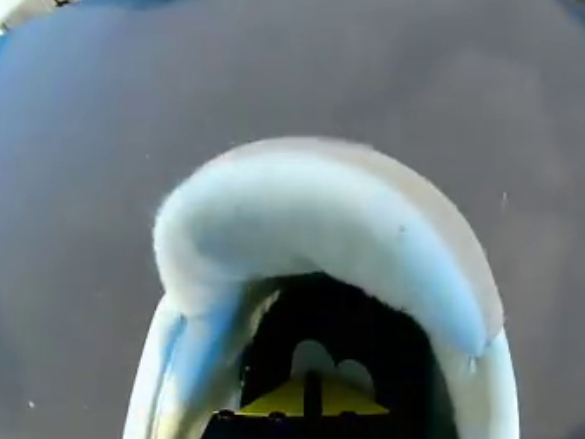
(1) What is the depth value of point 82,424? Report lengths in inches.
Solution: It's roughly 5.8 inches from the lens.
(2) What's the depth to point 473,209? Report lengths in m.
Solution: Close to 0.156 metres.
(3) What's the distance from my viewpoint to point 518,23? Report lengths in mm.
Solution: 202 millimetres or so.
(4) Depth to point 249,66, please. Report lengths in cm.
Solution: Looks like 22.2 centimetres.
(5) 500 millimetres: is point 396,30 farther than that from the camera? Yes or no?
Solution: No.
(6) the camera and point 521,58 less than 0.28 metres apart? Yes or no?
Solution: Yes.
